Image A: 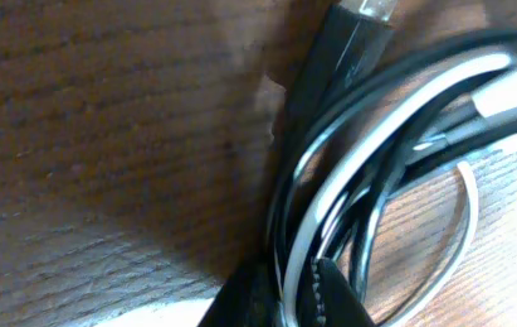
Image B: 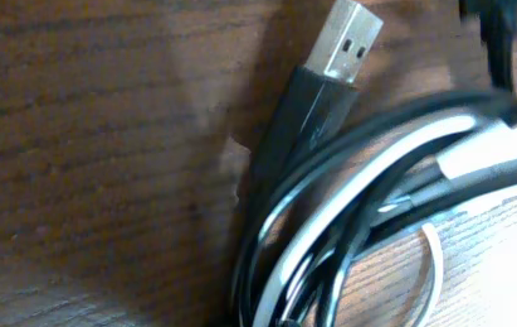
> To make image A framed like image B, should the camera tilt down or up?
up
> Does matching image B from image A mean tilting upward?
yes
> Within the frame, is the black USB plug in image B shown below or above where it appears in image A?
below
